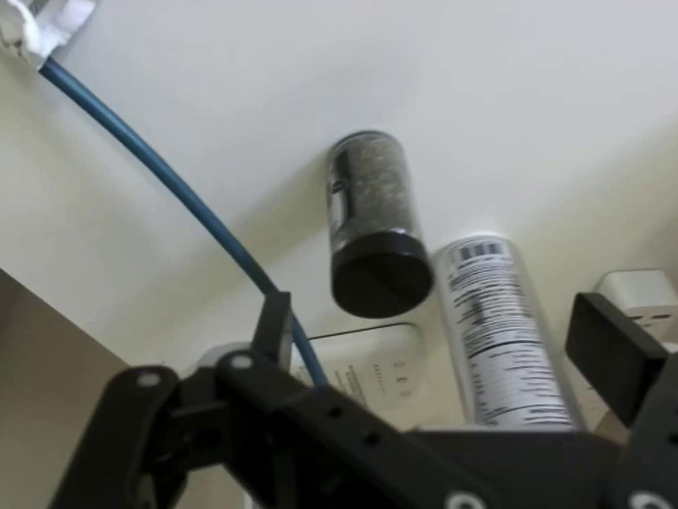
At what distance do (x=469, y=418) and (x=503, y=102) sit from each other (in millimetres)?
164

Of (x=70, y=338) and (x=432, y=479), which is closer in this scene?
(x=432, y=479)

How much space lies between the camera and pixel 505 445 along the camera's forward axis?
3.64 inches

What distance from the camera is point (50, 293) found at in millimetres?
356

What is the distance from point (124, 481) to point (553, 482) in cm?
6.8

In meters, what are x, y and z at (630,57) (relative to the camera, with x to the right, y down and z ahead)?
(0.139, -0.094, 0.251)

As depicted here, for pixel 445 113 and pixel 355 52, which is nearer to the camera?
pixel 355 52

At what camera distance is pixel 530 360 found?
0.266m

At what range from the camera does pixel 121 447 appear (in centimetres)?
8.7

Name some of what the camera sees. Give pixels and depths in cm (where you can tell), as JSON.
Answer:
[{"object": "container", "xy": [371, 191], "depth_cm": 23.5}, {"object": "blue cable", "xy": [176, 187]}]

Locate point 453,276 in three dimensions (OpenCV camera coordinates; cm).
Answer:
(7.0, 1.3, 32.0)

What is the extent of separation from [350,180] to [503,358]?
121mm

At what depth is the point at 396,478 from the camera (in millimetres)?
74

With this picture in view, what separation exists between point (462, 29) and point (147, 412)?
215 millimetres

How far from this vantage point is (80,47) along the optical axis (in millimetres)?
237

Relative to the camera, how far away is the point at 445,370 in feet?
1.393

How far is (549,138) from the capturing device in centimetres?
28.3

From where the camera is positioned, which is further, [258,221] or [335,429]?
[258,221]
